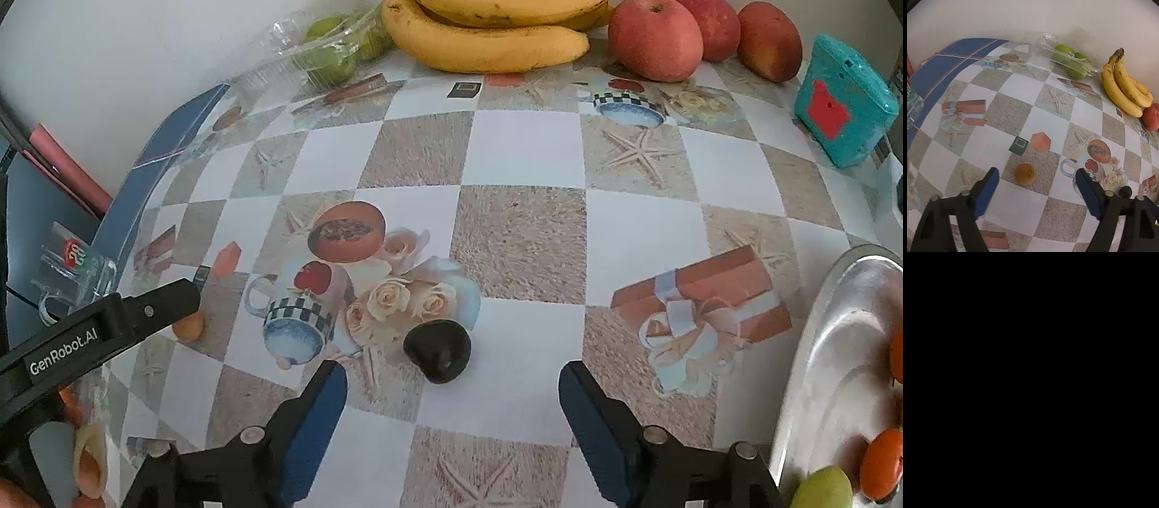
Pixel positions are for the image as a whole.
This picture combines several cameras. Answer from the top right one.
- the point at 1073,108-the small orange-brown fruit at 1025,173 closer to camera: the small orange-brown fruit at 1025,173
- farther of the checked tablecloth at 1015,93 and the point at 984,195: the checked tablecloth at 1015,93
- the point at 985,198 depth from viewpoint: 68 mm
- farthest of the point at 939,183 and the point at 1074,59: the point at 1074,59
